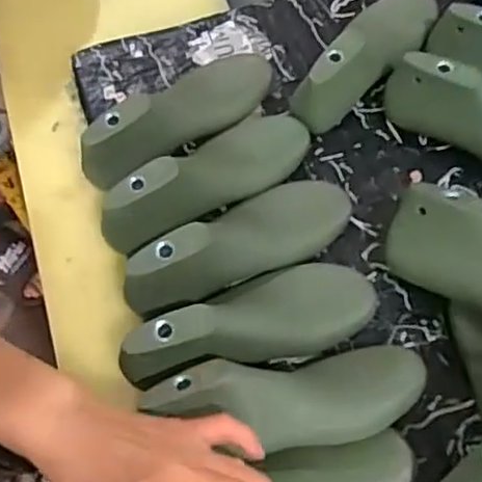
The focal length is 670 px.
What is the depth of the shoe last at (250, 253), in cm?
55.7
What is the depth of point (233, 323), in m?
0.49
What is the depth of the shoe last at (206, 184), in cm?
59.6
